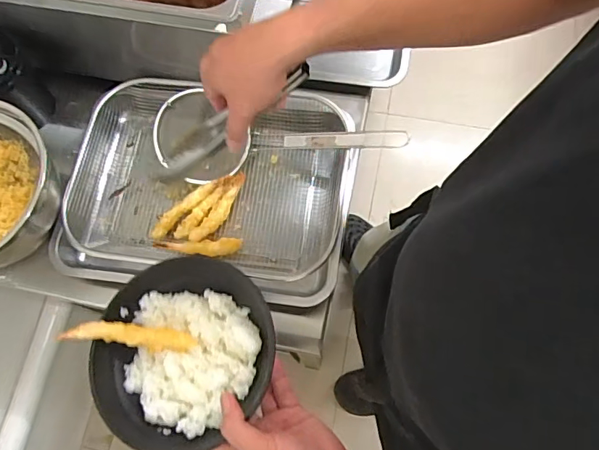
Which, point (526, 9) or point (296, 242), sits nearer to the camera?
point (526, 9)

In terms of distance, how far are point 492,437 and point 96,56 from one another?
0.734 metres

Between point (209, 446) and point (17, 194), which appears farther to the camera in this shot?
point (17, 194)

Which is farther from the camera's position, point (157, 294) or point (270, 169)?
point (270, 169)

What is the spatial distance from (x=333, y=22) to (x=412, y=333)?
24.0 centimetres

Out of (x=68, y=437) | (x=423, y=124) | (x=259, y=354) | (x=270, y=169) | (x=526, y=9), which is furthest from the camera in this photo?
(x=423, y=124)

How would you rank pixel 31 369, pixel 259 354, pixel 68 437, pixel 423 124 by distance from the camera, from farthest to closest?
1. pixel 423 124
2. pixel 68 437
3. pixel 31 369
4. pixel 259 354

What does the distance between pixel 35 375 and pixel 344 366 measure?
738 millimetres

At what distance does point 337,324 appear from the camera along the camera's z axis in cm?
137.8

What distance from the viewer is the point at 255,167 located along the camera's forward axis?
704 millimetres

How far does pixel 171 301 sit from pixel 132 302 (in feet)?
0.125

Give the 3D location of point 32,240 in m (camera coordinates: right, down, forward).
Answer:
(-0.354, 0.021, 0.640)

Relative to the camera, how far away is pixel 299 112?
2.253ft

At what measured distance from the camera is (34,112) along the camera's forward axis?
746 mm

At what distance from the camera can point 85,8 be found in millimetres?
609

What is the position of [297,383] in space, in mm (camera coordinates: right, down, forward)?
(-5, 423, 1288)

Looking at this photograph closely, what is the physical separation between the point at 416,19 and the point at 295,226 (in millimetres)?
355

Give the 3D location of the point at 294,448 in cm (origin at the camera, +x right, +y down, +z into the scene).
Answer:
(-0.4, 18.5, 39.9)

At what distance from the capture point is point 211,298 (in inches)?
19.33

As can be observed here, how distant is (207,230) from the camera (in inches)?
25.80

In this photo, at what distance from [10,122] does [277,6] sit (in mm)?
446

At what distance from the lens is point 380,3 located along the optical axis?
1.200 ft

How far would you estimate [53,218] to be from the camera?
702mm
